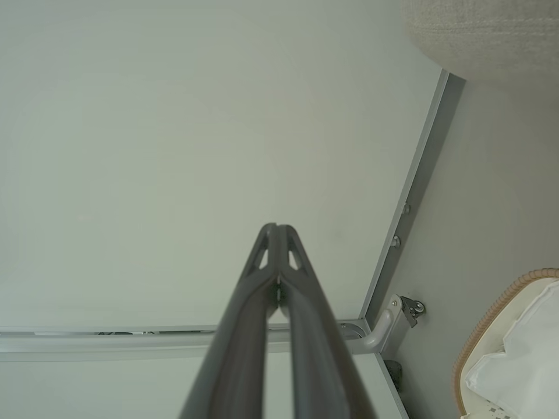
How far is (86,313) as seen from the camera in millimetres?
806

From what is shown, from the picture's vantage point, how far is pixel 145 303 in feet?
2.657

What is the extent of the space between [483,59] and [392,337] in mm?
855

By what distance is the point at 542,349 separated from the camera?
1.249ft

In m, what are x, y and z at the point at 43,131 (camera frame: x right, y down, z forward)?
(-0.476, -0.158, 0.543)

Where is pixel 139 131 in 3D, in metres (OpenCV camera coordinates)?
(-0.289, -0.162, 0.573)

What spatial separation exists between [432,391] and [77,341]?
3.125ft

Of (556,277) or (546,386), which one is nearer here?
(556,277)

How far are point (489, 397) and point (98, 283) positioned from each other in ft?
2.871

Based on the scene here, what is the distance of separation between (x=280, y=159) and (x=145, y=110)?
0.298 m

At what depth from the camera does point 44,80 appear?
0.501m

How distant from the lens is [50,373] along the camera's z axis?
697mm

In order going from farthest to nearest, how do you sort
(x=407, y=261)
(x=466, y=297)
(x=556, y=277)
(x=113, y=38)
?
1. (x=407, y=261)
2. (x=466, y=297)
3. (x=113, y=38)
4. (x=556, y=277)

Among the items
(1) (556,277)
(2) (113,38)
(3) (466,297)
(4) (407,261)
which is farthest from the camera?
(4) (407,261)

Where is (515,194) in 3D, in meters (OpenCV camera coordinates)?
(0.419, -0.026, 0.510)

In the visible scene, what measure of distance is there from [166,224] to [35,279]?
0.408 metres

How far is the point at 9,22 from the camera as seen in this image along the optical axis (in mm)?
449

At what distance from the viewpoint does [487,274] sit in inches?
22.32

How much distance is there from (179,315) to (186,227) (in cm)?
32.2

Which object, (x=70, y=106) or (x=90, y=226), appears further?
(x=90, y=226)

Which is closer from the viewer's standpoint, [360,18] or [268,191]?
[360,18]

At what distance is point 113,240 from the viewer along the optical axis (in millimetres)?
689

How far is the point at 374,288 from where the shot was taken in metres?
0.890
